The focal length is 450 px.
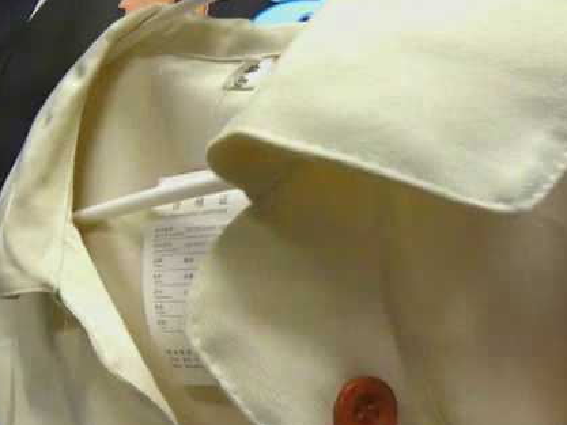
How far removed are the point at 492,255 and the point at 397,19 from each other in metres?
0.075

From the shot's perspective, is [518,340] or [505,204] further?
[518,340]

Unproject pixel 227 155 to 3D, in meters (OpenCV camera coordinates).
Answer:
(-0.014, -0.014, 0.099)

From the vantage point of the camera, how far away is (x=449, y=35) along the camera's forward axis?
0.090 meters

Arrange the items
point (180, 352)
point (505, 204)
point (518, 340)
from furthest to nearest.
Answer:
point (180, 352) > point (518, 340) > point (505, 204)

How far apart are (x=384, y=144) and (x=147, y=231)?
121 millimetres

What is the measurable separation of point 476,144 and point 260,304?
0.066m

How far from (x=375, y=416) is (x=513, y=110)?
0.297 ft

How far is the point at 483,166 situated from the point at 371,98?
0.028 m

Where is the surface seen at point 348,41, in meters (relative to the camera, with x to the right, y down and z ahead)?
(0.011, -0.046, 0.097)

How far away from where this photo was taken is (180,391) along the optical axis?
160mm

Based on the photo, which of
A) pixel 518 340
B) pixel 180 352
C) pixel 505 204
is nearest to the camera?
pixel 505 204

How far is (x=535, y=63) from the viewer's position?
0.263 ft

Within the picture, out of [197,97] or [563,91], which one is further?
[197,97]

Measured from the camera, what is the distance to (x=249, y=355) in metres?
0.101

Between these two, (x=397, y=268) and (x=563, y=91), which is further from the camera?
(x=397, y=268)

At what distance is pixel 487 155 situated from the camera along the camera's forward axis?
75 mm

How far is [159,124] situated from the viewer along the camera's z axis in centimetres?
19.1

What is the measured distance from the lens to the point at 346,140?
8.3 cm

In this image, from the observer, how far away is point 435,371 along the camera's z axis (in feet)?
0.351

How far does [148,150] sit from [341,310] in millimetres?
125

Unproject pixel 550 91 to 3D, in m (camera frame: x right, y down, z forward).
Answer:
(0.053, -0.031, 0.077)

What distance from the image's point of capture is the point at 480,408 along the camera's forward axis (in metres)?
0.099
